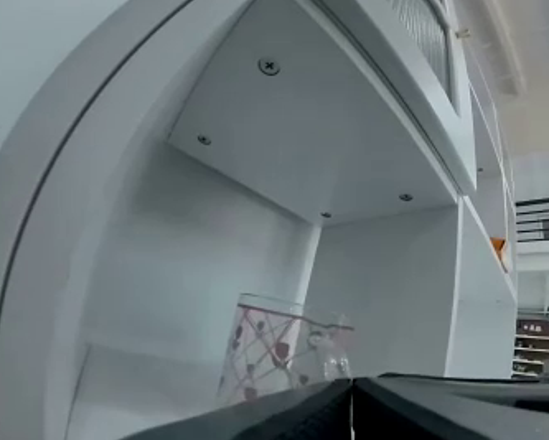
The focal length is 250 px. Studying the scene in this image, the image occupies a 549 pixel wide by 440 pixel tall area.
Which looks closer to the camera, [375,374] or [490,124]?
[375,374]

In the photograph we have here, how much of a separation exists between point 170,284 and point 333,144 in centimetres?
23.4

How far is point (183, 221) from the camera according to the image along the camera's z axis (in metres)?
0.309

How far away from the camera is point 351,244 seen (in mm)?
332

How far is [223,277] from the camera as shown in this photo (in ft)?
1.065

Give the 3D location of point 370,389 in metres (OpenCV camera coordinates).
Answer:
(0.035, 0.067, 0.079)

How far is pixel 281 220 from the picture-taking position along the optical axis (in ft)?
1.255

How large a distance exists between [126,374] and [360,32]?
376 millimetres

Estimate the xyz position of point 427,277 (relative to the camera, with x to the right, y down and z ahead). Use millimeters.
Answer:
(157, 58, 219)

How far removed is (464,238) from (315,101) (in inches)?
12.01

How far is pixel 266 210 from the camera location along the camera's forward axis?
37.1 centimetres

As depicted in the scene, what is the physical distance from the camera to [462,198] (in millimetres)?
230

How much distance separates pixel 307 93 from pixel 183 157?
0.193 m

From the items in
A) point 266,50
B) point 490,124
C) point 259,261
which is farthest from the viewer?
point 490,124

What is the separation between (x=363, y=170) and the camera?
0.235m

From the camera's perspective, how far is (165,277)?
0.288 metres

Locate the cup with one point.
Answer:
(282,351)

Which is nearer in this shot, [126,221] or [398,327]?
[398,327]
